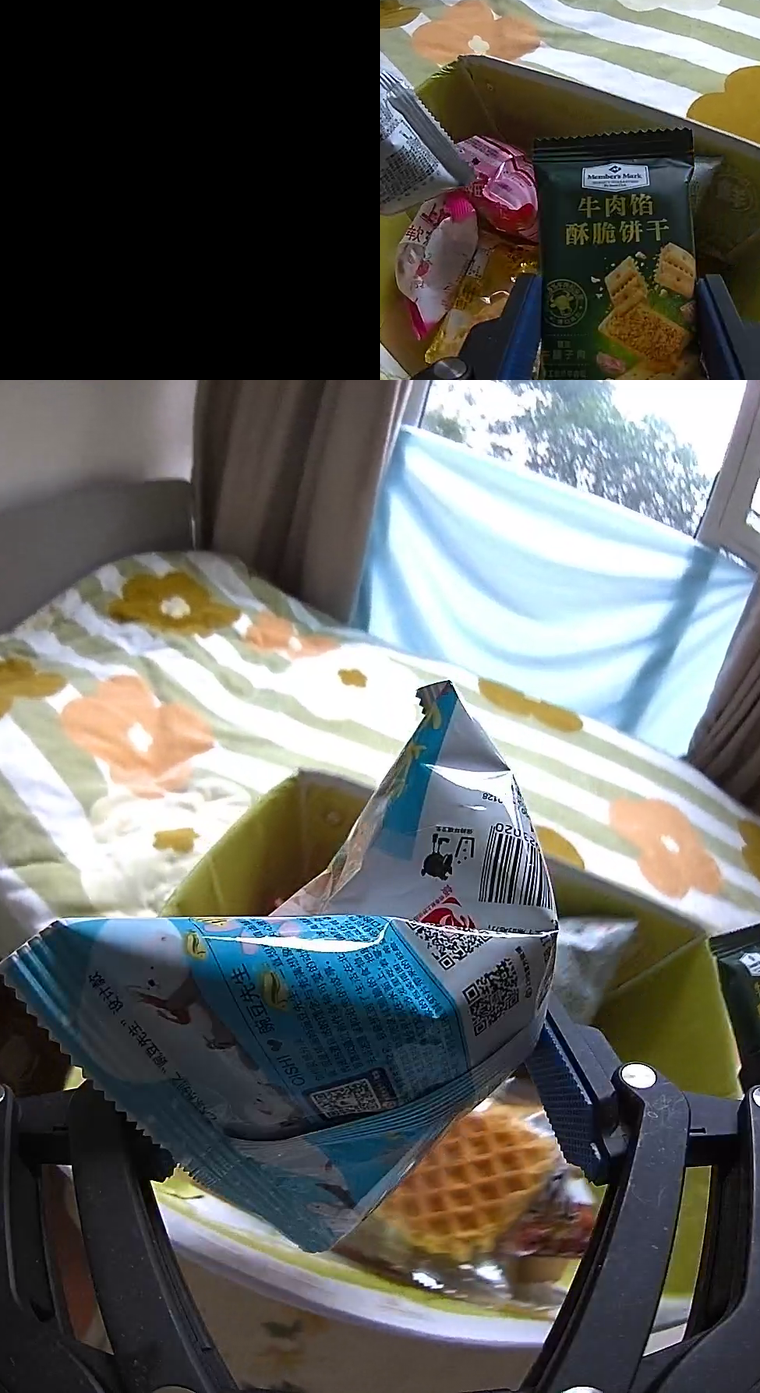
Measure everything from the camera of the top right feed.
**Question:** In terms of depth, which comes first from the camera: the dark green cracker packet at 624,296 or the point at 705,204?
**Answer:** the dark green cracker packet at 624,296

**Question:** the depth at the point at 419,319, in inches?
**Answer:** 12.0 in

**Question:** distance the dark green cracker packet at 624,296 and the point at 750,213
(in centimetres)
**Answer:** 18.7 cm

